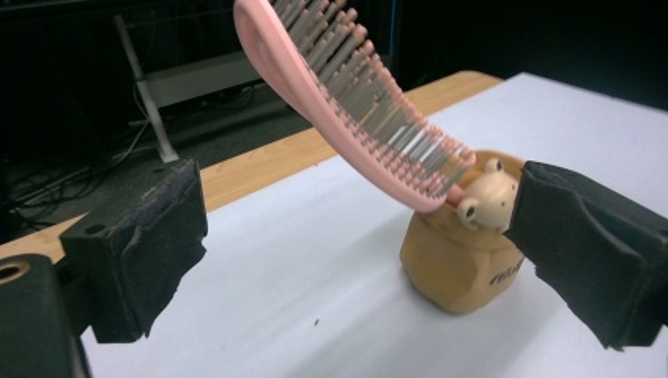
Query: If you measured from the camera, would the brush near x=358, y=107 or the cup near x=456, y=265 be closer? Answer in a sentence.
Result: The brush is in front.
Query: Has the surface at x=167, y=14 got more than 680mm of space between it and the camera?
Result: yes
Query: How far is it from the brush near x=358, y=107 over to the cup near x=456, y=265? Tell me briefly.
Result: Roughly 127mm.
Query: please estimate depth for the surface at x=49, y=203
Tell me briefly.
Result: Close to 1384mm.
